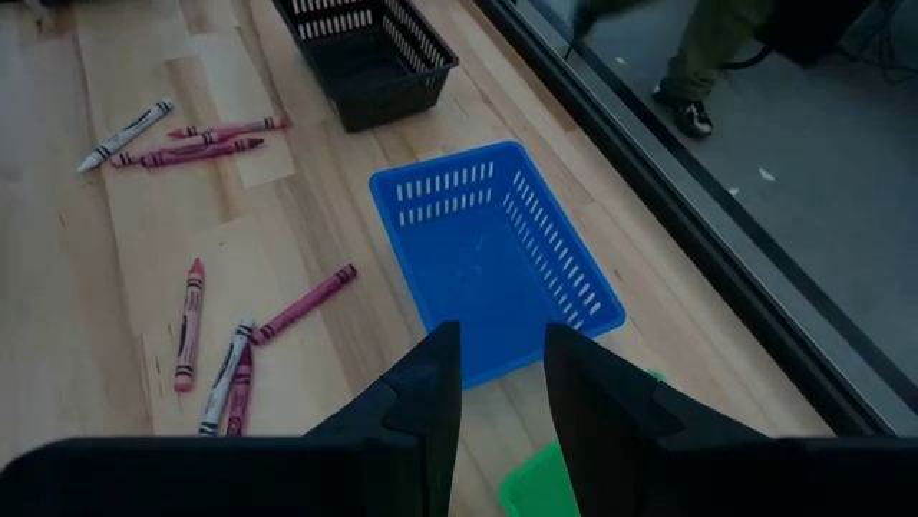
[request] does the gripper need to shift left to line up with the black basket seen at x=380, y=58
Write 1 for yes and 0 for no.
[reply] 1
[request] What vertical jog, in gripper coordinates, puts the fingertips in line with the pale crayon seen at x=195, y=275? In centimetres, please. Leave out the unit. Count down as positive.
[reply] 6.4
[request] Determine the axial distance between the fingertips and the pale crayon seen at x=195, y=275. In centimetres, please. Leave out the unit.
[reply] 19.6
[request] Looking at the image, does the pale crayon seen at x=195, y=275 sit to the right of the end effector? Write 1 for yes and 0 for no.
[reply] 0
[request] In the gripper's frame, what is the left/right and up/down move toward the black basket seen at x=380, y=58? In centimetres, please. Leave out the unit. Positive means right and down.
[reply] [-9.2, -8.1]
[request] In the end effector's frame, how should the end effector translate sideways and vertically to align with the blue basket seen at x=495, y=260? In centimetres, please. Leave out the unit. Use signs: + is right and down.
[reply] [1.3, 6.7]
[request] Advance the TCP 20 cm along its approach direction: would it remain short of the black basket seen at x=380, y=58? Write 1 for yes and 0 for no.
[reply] 1
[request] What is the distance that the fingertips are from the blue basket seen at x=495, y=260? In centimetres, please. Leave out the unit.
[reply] 24.2
